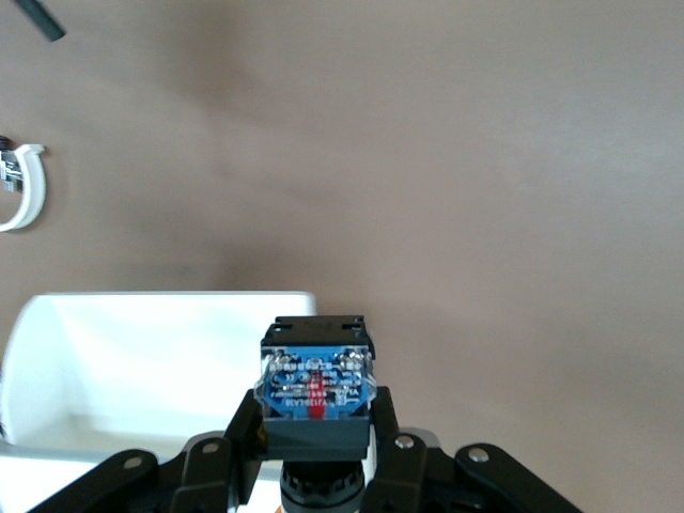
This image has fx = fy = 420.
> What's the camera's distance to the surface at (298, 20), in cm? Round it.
49 cm
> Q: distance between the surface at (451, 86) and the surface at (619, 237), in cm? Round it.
26 cm
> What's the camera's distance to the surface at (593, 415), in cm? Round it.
53 cm
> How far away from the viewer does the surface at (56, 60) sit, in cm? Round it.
56 cm
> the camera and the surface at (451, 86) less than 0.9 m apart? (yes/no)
yes
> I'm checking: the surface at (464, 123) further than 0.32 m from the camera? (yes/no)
yes
